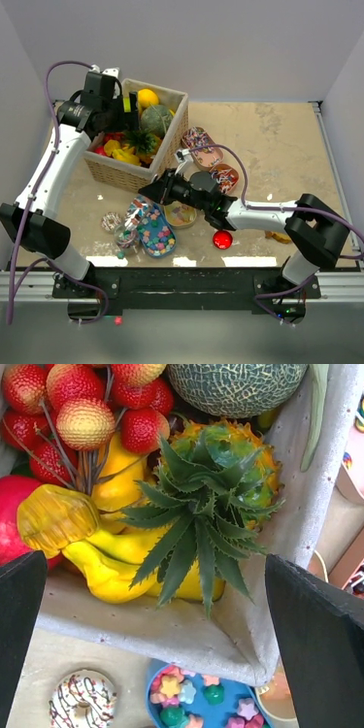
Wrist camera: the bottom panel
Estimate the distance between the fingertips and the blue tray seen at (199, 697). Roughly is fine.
Around 13 in
